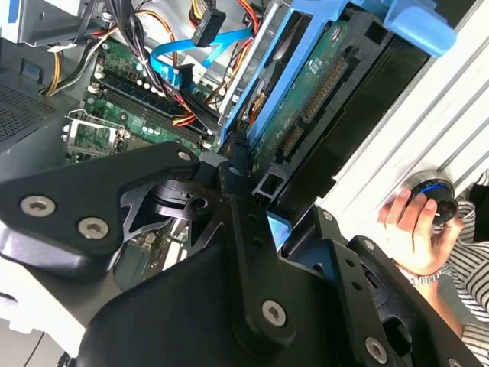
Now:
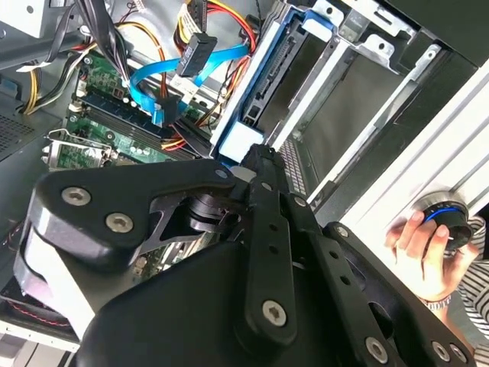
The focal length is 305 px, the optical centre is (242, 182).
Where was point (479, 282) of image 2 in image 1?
[469, 263]
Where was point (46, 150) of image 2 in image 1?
[66, 129]
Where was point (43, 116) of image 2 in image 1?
[62, 99]
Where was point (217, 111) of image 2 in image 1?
[221, 91]
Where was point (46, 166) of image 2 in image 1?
[64, 144]
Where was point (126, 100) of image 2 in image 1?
[140, 82]
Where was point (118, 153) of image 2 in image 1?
[131, 133]
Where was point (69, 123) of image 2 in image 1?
[86, 104]
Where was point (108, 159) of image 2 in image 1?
[121, 139]
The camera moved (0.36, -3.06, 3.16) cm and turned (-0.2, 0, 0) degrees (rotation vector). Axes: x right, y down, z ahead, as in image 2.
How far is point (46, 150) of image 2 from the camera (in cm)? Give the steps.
In image 1: (66, 129)
Lens distortion: small
Without the rotation = (66, 129) rotated by (0.2, 0, 0) degrees = (66, 128)
Parallax in y = 128 - 150 = -22 px
Pixels from centre = 128 - 182 = -54 px
Depth = (focal length * move down - pixels from centre * move ahead) / parallax = (305 * (-3.06) - (-54) * 3.16) / (-22) = (-933.3 - (-170.64)) / (-22) = -762.66 / (-22) = 34.7 cm
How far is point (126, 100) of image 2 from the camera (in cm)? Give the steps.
In image 1: (140, 82)
Lens distortion: small
Without the rotation = (140, 82) rotated by (0.2, 0, 0) degrees = (140, 81)
Parallax in y = 81 - 100 = -19 px
Pixels from centre = 81 - 182 = -101 px
Depth = (focal length * move down - pixels from centre * move ahead) / parallax = (305 * (-3.06) - (-101) * 3.16) / (-19) = (-933.3 - (-319.16)) / (-19) = -614.14 / (-19) = 32.3 cm
